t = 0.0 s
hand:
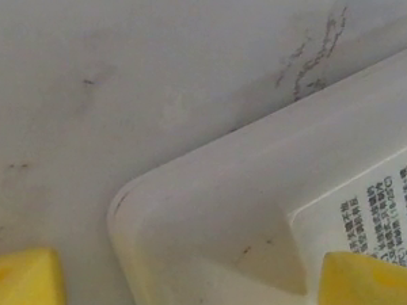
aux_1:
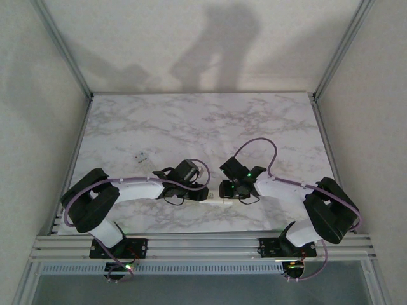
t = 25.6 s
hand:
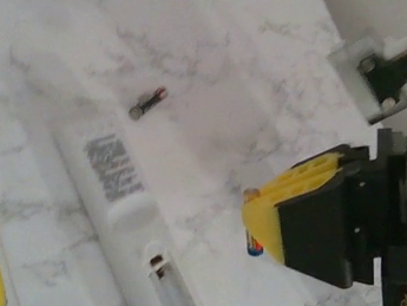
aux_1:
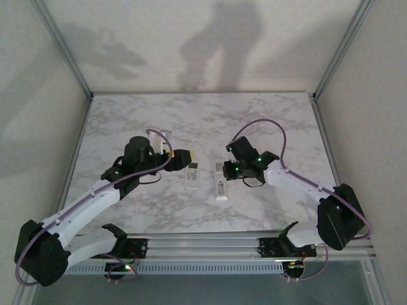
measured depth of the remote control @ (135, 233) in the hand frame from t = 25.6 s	310 millimeters.
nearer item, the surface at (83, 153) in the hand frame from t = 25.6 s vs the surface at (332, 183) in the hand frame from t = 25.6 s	The surface at (332, 183) in the hand frame from t = 25.6 s.
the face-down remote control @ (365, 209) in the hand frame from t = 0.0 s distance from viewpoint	98 millimeters.
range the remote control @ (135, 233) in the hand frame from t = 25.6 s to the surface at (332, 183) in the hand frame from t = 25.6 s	139 millimeters.
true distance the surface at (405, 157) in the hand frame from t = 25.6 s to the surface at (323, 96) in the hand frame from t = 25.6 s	363 millimeters.
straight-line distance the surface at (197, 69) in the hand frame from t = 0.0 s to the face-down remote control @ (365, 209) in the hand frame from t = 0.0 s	40 millimeters.
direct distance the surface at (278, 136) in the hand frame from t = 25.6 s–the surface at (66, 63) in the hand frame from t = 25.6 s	241 millimeters.
